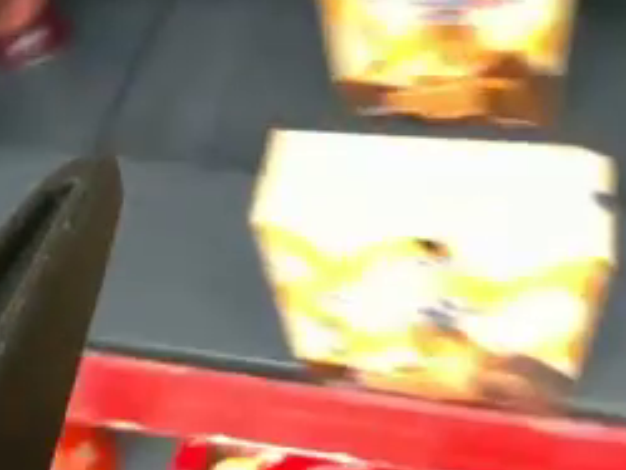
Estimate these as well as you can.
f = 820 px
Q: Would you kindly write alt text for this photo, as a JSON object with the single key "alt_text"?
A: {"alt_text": "Blurry view of two brightly lit white and yellow boxes on a dark grey surface with a red front edge, and a dark gripper finger at the left."}
Q: What is the Euclidean distance between the spot at pixel [446, 285] and the yellow box at [438, 270]? (in m)
A: Straight line: 0.009 m.
Q: Does the spot at pixel [446, 285] appear deeper in the image than the spot at pixel [416, 54]? Write 1 for yes and 0 for no.
A: 0
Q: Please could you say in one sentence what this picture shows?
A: It shows a blurry close view of two white and yellow boxes on a grey, red-edged surface that looks like a shelf, with a dark gripper finger on the left.
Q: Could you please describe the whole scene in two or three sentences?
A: Two boxes in white, yellow and orange-brown tones sit on a dark grey surface, one behind the other, with the farther one cut off by the top of the photo. A red strip runs along the front edge of the surface, with more red and orange items partly visible below it. A dark gripper finger reaches in from the left, and the picture is blurry and overexposed on the boxes.
Q: The yellow box at [438, 270] further away than the spot at pixel [353, 1]? Write 1 for yes and 0 for no.
A: 0
